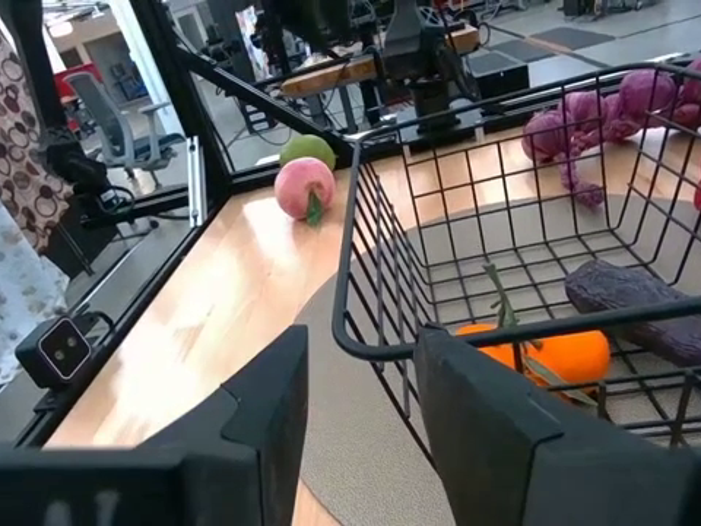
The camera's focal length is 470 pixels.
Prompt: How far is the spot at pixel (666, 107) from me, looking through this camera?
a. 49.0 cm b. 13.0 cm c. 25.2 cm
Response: a

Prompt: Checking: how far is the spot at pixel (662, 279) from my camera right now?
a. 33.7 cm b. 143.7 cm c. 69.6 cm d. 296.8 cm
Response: a

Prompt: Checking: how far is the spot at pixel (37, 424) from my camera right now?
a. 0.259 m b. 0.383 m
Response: b

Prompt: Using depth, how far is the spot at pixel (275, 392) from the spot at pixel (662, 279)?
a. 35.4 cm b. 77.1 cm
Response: a

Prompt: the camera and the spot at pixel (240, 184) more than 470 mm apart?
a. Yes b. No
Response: a

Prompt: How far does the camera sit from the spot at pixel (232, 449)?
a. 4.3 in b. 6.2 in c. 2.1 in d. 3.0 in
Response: c

